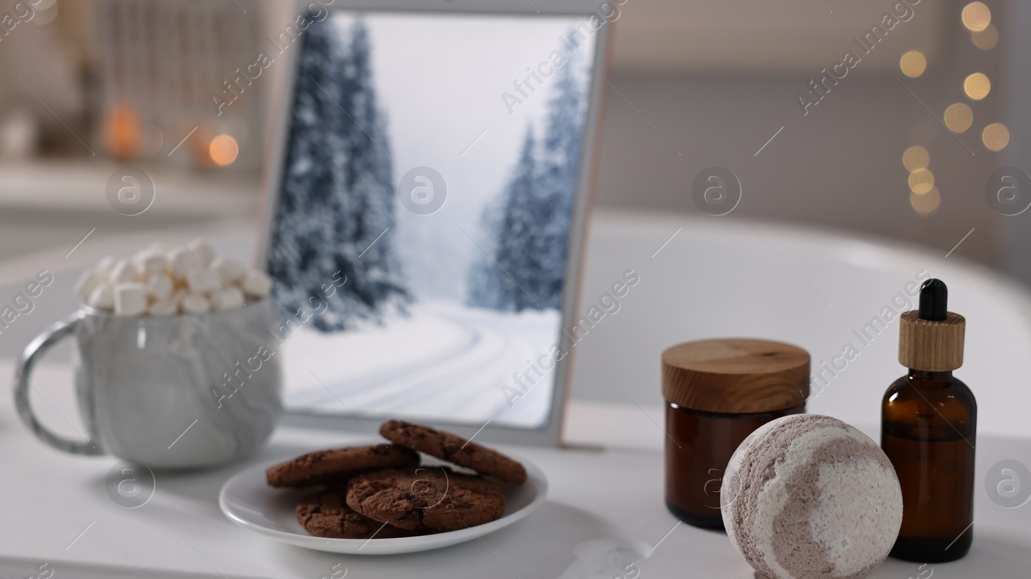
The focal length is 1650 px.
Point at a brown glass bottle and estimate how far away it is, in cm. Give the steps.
Location: (931, 433)
Endpoints: (929, 279), (933, 562)
Size in pixels = sqrt((933 - 929)^2 + (562 - 279)^2) = 283 px
Real size ≈ 11.2 cm
Depth = focal length * real size / size in pixels = 1650 * 11.2 / 283 = 65.3 cm
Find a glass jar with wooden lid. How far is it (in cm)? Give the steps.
Location: (722, 411)
Endpoints: (667, 507), (761, 341)
Size in pixels = sqrt((761 - 667)^2 + (507 - 341)^2) = 191 px
Real size ≈ 7.9 cm
Depth = focal length * real size / size in pixels = 1650 * 7.9 / 191 = 68.2 cm
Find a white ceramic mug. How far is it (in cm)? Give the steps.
Location: (165, 386)
Endpoints: (13, 386), (281, 383)
Size in pixels = sqrt((281 - 13)^2 + (386 - 383)^2) = 268 px
Real size ≈ 12.2 cm
Depth = focal length * real size / size in pixels = 1650 * 12.2 / 268 = 75.1 cm
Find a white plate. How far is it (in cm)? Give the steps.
Location: (286, 523)
Endpoints: (220, 509), (536, 507)
Size in pixels = sqrt((536 - 220)^2 + (509 - 507)^2) = 316 px
Real size ≈ 13.2 cm
Depth = focal length * real size / size in pixels = 1650 * 13.2 / 316 = 68.9 cm
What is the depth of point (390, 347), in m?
0.86
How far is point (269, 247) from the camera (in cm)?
88.4
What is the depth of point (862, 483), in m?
0.62
